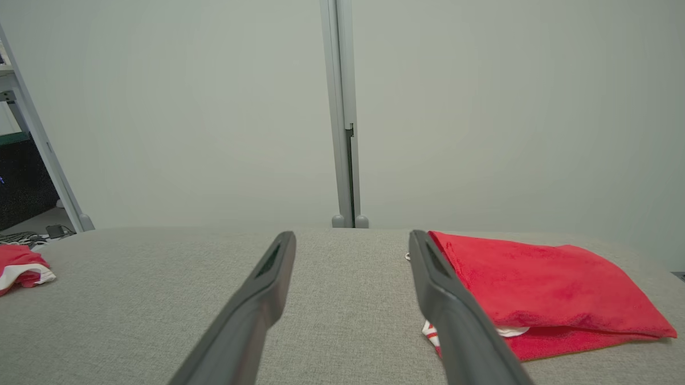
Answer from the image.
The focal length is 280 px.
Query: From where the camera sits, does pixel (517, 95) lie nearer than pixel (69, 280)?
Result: Nope
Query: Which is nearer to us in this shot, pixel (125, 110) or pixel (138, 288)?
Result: Pixel (138, 288)
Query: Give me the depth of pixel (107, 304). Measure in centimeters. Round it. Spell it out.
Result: Thirty-two centimetres
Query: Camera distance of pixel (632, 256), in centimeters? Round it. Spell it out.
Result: Thirty-seven centimetres
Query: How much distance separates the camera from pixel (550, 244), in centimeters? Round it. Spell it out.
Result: Forty centimetres
